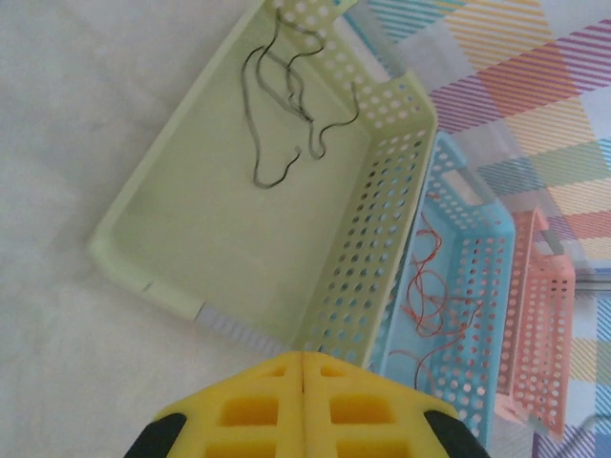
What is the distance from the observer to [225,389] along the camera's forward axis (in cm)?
7.1

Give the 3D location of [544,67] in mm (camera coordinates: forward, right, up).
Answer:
(437, 288, 192)

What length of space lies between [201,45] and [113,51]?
0.240 ft

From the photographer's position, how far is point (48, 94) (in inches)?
9.18

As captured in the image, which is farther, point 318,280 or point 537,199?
point 537,199

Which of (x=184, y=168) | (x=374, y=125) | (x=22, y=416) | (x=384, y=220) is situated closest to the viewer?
(x=22, y=416)

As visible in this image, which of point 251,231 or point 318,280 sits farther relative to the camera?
point 318,280

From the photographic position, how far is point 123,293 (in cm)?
25.2

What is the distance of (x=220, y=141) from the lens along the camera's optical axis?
0.307 metres

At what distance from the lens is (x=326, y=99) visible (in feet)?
1.301

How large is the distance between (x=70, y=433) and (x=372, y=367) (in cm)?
21.1

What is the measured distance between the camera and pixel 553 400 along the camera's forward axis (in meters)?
0.576

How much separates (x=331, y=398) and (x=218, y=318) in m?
0.147

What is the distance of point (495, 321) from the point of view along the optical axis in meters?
0.447

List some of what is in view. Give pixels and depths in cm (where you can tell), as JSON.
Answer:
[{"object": "blue basket", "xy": [477, 278], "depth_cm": 48.9}, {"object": "green basket", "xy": [240, 229], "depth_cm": 31.3}, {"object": "dark cable", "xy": [286, 106]}]

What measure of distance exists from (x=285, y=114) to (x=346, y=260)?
0.492ft

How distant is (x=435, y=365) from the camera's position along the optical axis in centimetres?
46.9

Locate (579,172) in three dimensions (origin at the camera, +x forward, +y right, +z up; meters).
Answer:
(0.559, 0.420, 0.088)
